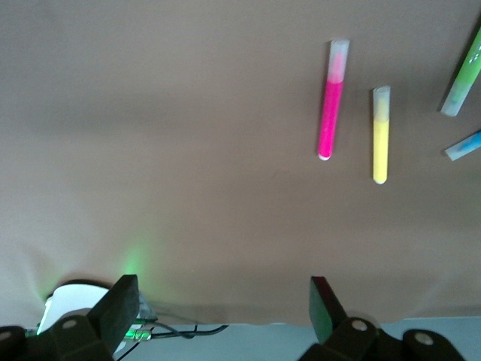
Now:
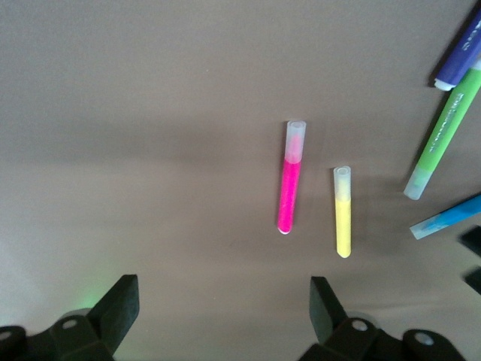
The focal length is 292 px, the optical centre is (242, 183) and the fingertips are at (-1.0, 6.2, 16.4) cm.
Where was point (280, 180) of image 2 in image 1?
[322, 102]
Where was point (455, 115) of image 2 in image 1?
out of view
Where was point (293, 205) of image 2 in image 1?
[334, 129]
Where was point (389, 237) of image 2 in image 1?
[425, 159]
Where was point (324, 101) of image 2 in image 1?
[367, 16]
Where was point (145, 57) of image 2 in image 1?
out of view
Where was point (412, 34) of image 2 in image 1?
out of view
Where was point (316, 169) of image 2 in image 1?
[358, 88]
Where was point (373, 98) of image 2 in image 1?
[415, 9]
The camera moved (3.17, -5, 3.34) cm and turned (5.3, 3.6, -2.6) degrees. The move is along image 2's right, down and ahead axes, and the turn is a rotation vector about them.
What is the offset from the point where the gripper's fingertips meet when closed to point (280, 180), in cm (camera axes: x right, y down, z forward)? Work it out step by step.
Same point in image 1: (322, 102)
Lens distortion: small
With the camera's turn undone = (322, 102) rotated by (-5.3, -3.6, 2.6) degrees = (304, 135)
Disparity in y = 135 - 180 = -45 px
Pixels from centre = 135 - 183 = -48 px
Depth = (focal length · move down - pixels from centre · move ahead) / disparity = (292 · (-5) - (-48) · 3.34) / (-45) = (-1460 - (-160.32)) / (-45) = -1299.68 / (-45) = 28.9 cm
Right of the camera = (x - centre x) · depth / focal length = (280 - 242) · 28.9 / 292 = 3.8 cm
Down from the camera = (y - centre y) · depth / focal length = (180 - 183) · 28.9 / 292 = -0.3 cm
Offset = (right, down, depth) - fingertips = (3.8, -0.3, 28.9) - (-1.0, 6.2, 16.4) = (4.8, -6.5, 12.5) cm
Would closing now pinch that exact spot? no
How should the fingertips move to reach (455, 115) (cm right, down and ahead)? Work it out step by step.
Same point in image 1: out of view, so can't triangulate
Estimated depth ≈ 23.3 cm
Right of the camera ≈ 17.2 cm
Down from the camera ≈ -5.5 cm
Offset = (right, down, depth) - fingertips = (17.2, -5.5, 23.3) - (-1.0, 6.2, 16.4) = (18.2, -11.7, 6.9) cm
Would closing now pinch that exact spot? no
